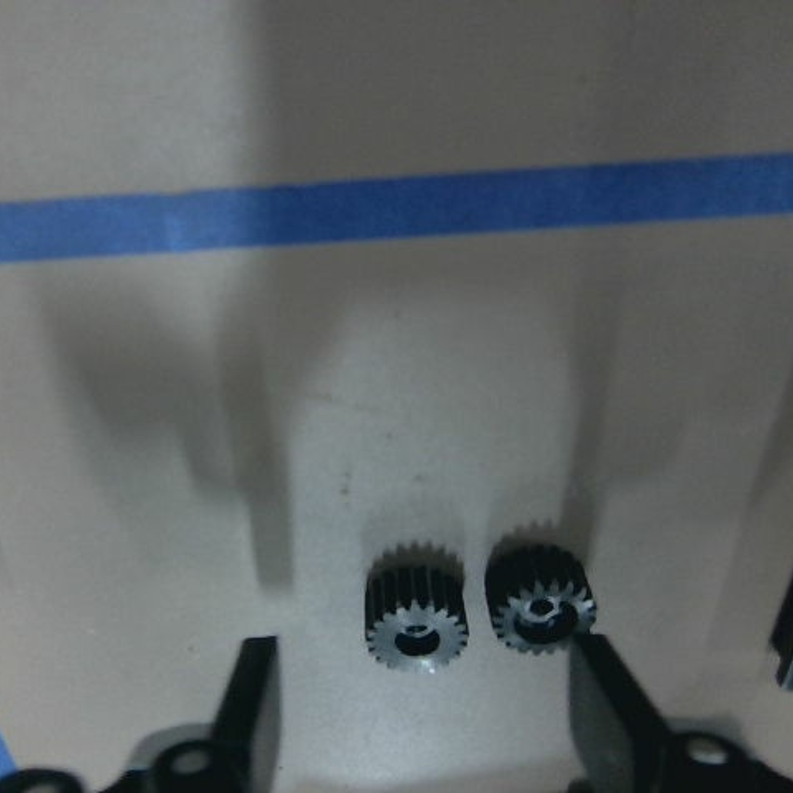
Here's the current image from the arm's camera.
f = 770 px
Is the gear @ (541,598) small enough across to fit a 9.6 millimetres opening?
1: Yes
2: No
2
